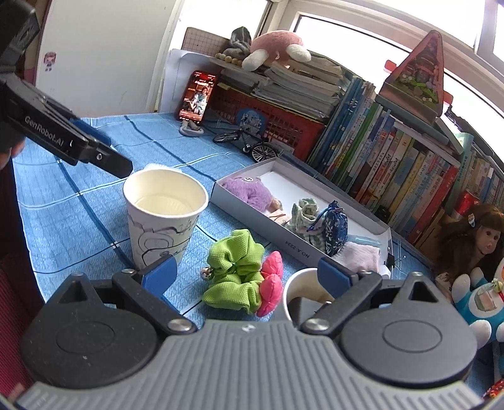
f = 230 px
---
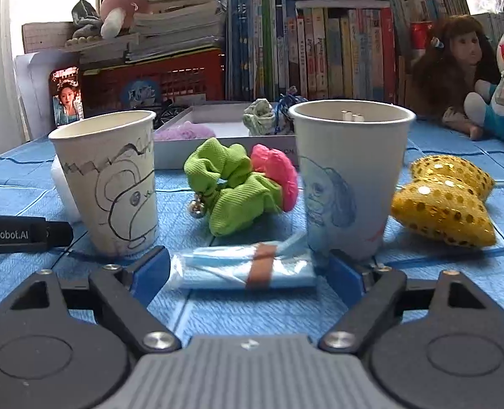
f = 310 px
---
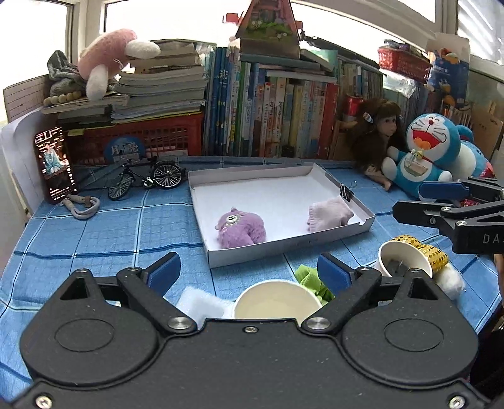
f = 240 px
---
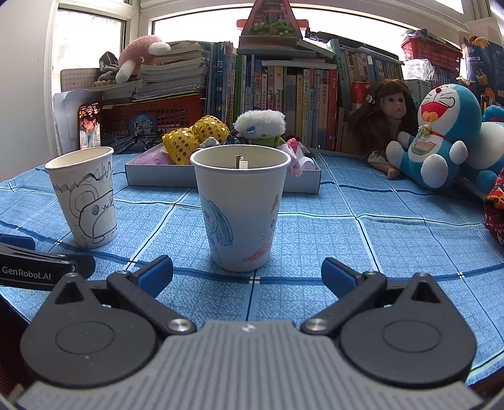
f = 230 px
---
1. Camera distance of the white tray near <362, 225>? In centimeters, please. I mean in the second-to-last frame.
Roughly 37.3 cm.
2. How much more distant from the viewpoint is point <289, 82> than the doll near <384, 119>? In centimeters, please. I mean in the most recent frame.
12.1 cm.
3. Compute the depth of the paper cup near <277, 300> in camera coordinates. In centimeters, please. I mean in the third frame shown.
About 19.6 cm from the camera.
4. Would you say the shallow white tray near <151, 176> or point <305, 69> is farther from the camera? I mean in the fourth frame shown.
Point <305, 69>, it's more distant.
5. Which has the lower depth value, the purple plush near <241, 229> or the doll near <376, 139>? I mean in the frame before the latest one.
The purple plush, by the look of it.
